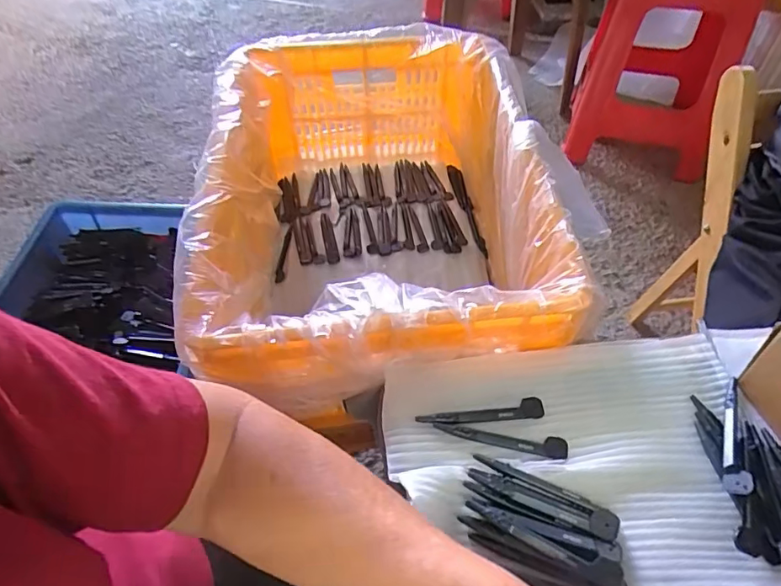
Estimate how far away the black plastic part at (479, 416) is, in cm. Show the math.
Edges: (415, 416), (543, 407)
Physical size: about 9.9 cm
Size in pixels = sqrt((543 - 415)^2 + (416 - 407)^2) = 128 px
Focal length: about 530 px
Depth = focal length * physical size / size in pixels = 530 * 9.9 / 128 = 41.0 cm
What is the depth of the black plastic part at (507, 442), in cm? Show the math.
Edges: (433, 426), (567, 444)
Physical size: about 10.0 cm
Size in pixels = sqrt((567 - 433)^2 + (444 - 426)^2) = 135 px
Depth = focal length * physical size / size in pixels = 530 * 10.0 / 135 = 39.3 cm
